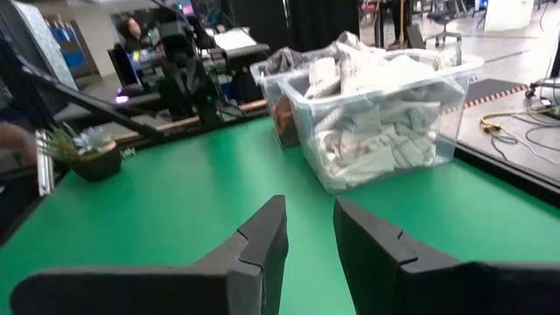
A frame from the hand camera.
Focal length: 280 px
- depth at the spot at pixel [381, 134]: 38 cm
- the spot at pixel [205, 196] camera range: 49 cm
- nearer to lens (the spot at pixel [131, 143] / the spot at pixel [460, 105]): the spot at pixel [460, 105]
- the spot at pixel [46, 166] → the spot at pixel [361, 156] length: 63 cm
- viewer distance to the spot at pixel [46, 166]: 59 cm
- the spot at pixel [381, 134] to the spot at pixel [131, 143] straight line: 61 cm
